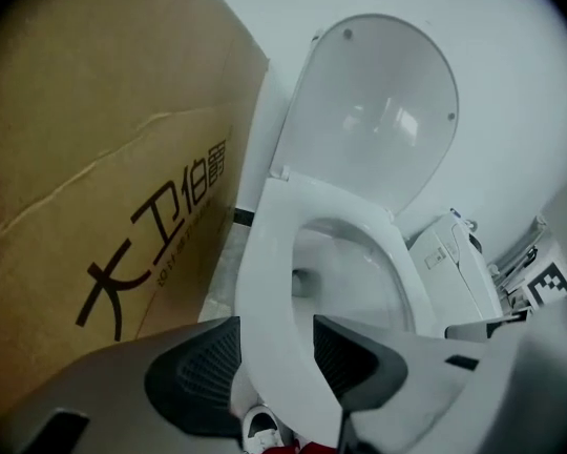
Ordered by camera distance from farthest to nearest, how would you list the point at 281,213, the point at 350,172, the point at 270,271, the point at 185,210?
the point at 350,172 > the point at 281,213 > the point at 185,210 > the point at 270,271

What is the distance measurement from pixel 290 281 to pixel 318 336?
0.098 metres

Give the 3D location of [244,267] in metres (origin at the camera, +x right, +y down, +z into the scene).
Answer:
(-0.045, 0.046, 0.173)

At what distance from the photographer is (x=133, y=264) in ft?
0.369

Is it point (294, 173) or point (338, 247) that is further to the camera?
point (338, 247)

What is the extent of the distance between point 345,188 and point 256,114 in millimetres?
373

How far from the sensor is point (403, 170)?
306 mm

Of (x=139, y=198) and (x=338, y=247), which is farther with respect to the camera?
(x=338, y=247)

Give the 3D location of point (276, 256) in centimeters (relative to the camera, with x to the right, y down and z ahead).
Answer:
(-0.9, 3.8, 19.6)

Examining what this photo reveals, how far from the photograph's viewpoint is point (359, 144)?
28.5cm

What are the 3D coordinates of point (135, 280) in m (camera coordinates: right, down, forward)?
(-0.145, 0.050, 0.116)

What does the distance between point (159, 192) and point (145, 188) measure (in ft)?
0.074

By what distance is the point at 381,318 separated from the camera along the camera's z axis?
274 millimetres

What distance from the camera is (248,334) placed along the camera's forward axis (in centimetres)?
12.9

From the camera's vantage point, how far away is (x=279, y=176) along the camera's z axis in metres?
0.324

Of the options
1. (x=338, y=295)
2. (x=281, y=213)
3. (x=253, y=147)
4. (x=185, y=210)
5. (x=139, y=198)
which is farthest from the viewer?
(x=253, y=147)

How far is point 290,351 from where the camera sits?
12.9 cm

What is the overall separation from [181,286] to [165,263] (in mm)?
90

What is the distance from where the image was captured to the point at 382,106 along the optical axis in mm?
236

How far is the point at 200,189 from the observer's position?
23.8 cm

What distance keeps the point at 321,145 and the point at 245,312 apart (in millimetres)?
308

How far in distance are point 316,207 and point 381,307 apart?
0.850 ft

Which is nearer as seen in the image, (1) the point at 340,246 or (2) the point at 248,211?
(1) the point at 340,246
